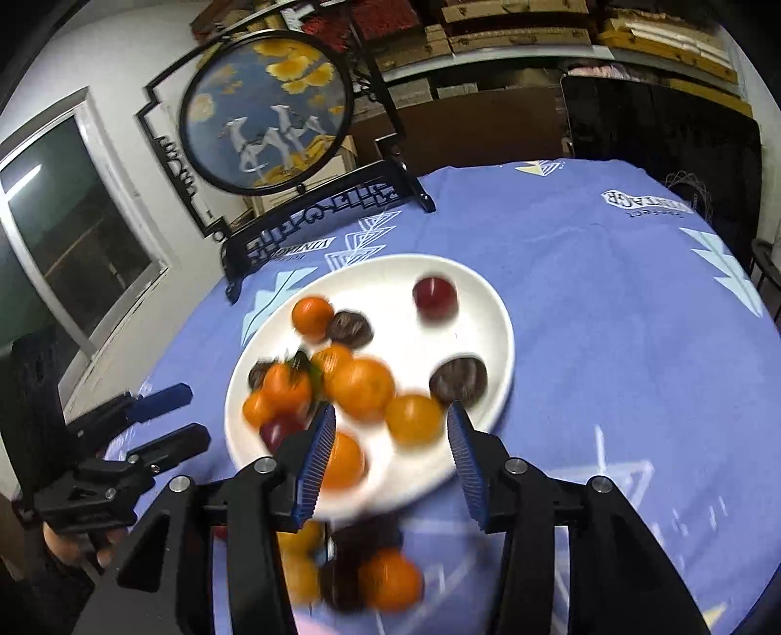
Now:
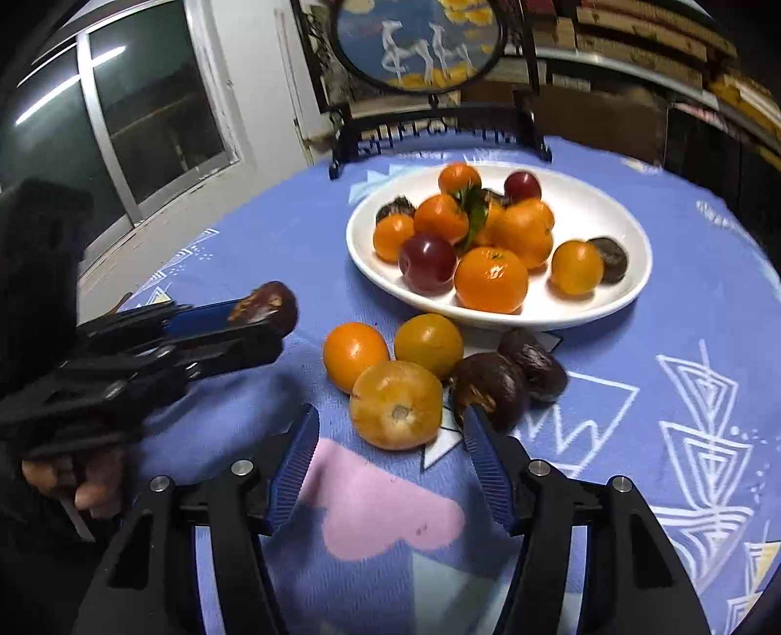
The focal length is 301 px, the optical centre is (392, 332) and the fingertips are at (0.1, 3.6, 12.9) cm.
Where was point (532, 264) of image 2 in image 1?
[375, 418]
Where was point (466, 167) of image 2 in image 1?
[313, 300]
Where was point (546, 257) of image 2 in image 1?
[384, 412]
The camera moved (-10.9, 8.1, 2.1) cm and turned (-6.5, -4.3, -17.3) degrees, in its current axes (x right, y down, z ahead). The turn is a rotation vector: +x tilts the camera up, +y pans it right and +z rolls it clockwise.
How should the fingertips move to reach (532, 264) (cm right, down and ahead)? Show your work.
Same point in image 1: (375, 418)
Lens distortion: too large to triangulate
Depth ≈ 19.3 cm
Right of the camera ≈ 9.9 cm
Down from the camera ≈ -4.8 cm
Offset = (right, down, depth) - fingertips = (9.9, -4.8, 19.3) - (0.1, 3.6, 12.9) = (9.8, -8.4, 6.4) cm
Between the fingers? no
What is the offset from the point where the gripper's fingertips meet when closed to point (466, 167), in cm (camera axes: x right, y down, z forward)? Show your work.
Same point in image 1: (313, 300)
Lens distortion: too large to triangulate
Depth ≈ 26.5 cm
Right of the camera ≈ 7.4 cm
Down from the camera ≈ -16.7 cm
Offset = (right, down, depth) - fingertips = (7.4, -16.7, 26.5) - (0.1, 3.6, 12.9) = (7.3, -20.3, 13.6) cm
Between the fingers? no
